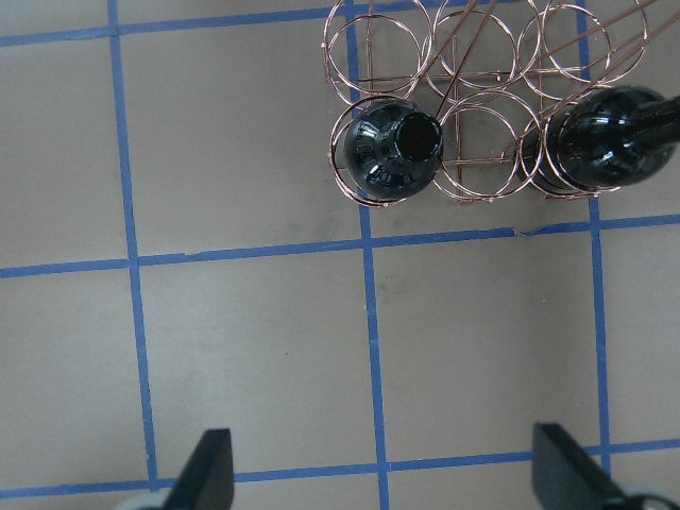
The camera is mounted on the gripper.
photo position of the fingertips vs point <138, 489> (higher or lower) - Higher.
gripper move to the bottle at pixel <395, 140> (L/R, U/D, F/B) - 1.6cm to the right, 10.6cm up, 11.0cm forward.
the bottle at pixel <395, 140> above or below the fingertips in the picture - Above.
